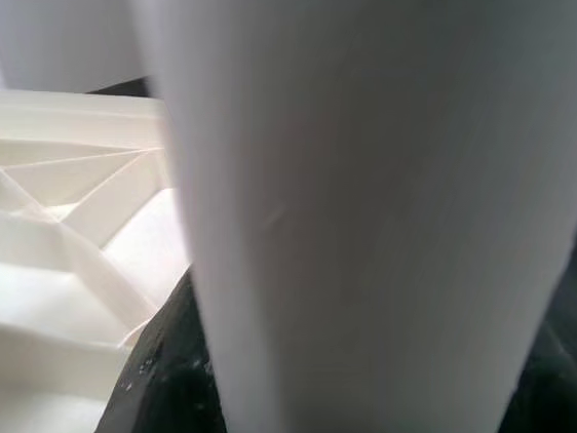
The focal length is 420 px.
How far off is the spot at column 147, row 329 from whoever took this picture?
Somewhere near 6.4 centimetres.
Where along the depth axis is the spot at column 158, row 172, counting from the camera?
Roughly 30.0 centimetres from the viewpoint.
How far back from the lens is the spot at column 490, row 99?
It's roughly 4.3 centimetres from the lens.
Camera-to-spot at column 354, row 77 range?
Close to 4.1 centimetres.
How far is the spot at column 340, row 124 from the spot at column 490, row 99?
Looks like 1.6 centimetres.
